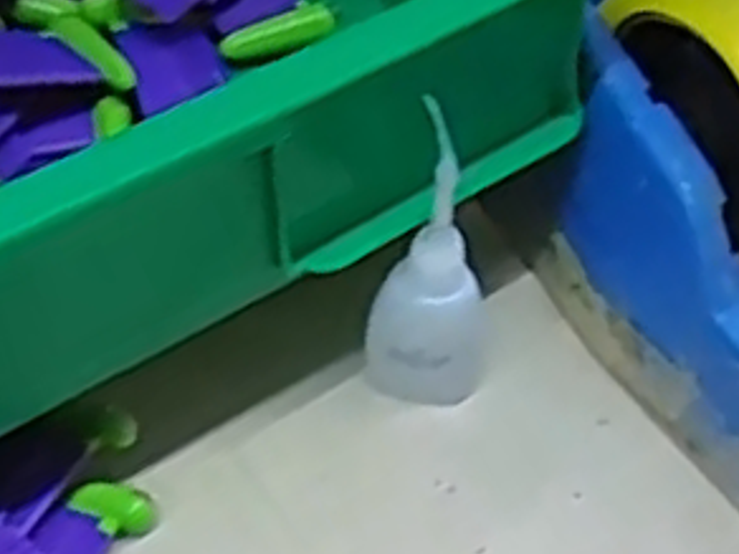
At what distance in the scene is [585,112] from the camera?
1.470ft

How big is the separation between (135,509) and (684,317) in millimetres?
172

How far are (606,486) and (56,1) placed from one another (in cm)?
22.8

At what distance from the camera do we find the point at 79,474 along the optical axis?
0.417m

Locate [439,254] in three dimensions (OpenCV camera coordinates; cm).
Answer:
(2.0, -0.7, 42.4)

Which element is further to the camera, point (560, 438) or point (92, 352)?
point (560, 438)

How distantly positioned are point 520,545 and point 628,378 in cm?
7.2

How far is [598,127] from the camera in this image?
0.443 metres

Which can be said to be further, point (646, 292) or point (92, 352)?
point (646, 292)

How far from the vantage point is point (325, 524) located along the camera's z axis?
431 millimetres

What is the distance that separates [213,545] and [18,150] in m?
0.127

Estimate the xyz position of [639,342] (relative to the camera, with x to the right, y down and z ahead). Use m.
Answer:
(0.085, 0.021, 0.458)

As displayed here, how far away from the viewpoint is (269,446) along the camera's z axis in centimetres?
44.7

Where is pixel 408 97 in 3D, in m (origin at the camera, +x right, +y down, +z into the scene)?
(0.010, -0.046, 0.377)

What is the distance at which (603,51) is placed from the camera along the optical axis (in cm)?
44.8

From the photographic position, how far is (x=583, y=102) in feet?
1.471

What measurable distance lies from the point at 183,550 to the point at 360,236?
0.104m

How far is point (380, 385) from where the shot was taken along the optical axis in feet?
1.505

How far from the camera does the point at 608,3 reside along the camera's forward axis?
450mm

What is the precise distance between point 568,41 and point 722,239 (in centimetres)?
7.3
